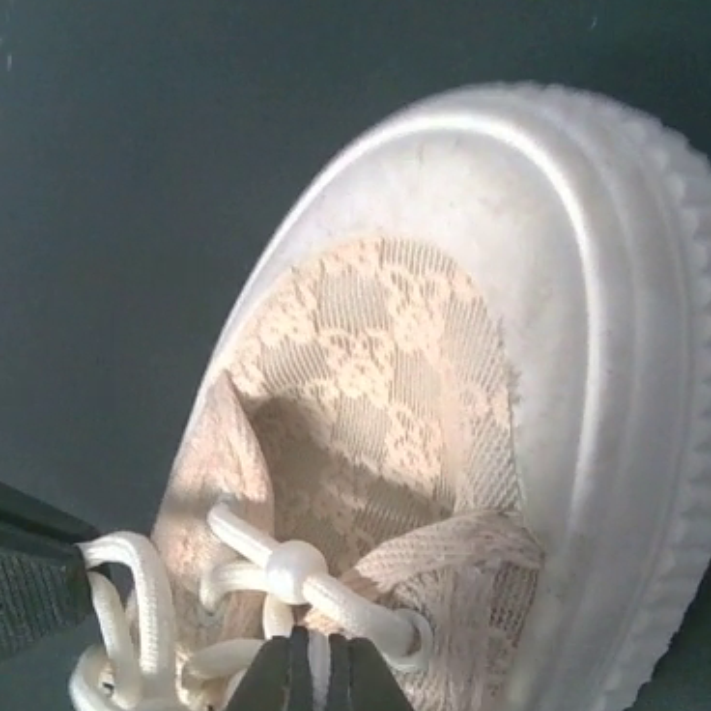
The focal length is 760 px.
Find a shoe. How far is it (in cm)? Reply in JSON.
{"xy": [462, 455], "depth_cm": 11.5}
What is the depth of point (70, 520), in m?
0.155
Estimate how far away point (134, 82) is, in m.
0.285
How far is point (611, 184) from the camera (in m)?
0.110
